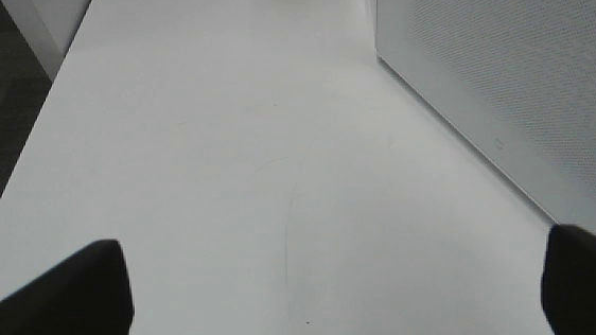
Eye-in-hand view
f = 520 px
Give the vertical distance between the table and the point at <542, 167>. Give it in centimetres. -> 4.9
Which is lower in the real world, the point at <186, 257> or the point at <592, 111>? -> point at <186, 257>
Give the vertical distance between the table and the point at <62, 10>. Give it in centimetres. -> 3.1
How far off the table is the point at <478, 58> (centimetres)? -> 9.7
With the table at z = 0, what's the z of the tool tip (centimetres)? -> 25.2
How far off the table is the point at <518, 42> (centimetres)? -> 13.2
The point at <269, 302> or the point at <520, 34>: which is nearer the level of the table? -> point at <269, 302>
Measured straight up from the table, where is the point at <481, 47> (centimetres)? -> 10.7
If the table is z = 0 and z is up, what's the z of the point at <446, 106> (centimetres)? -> 2.3
